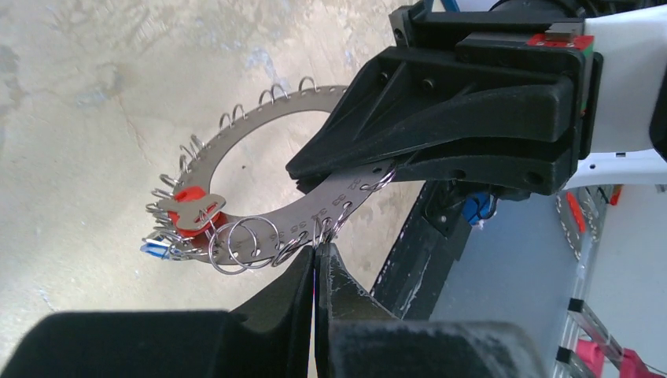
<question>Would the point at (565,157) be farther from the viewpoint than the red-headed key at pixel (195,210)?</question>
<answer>No.</answer>
